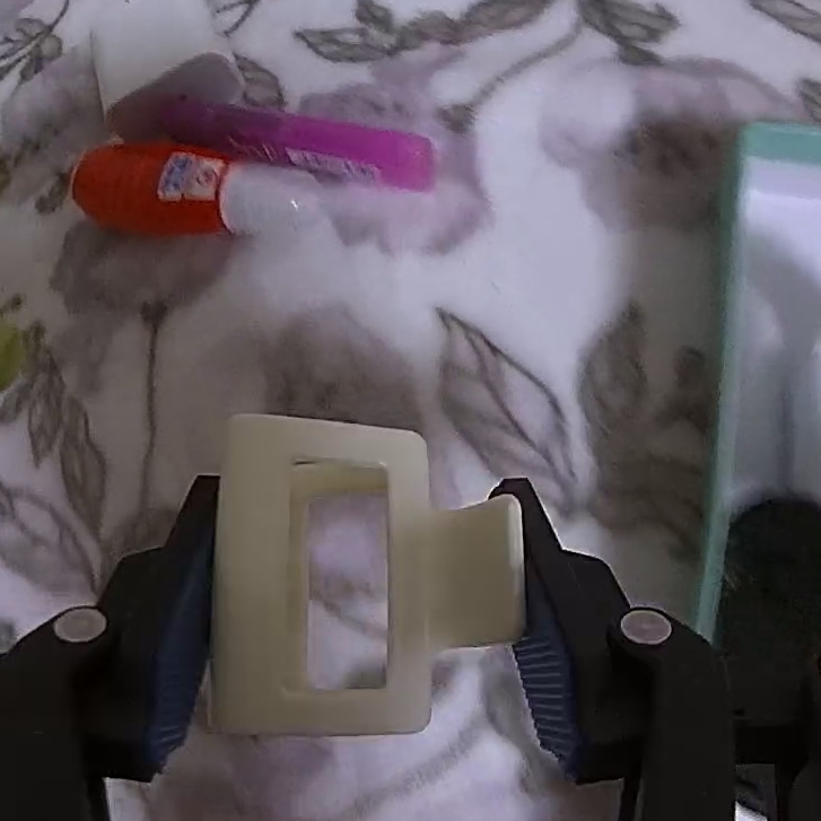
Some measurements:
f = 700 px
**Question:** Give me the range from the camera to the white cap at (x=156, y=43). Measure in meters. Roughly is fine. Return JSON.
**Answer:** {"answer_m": 0.19}

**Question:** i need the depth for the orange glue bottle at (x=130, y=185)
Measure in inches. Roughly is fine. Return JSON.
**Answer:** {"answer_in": 7}

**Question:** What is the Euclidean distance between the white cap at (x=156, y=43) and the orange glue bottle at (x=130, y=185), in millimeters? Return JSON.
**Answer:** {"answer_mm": 47}

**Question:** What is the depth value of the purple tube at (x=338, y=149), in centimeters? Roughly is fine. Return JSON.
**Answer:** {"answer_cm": 18}

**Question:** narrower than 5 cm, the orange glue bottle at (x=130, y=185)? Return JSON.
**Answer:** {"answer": true}

